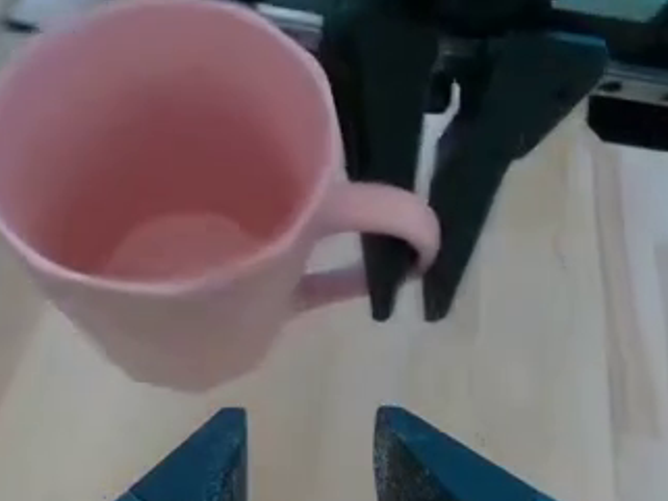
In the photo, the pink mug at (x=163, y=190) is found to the left of the gripper.
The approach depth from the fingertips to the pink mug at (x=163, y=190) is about 104mm.
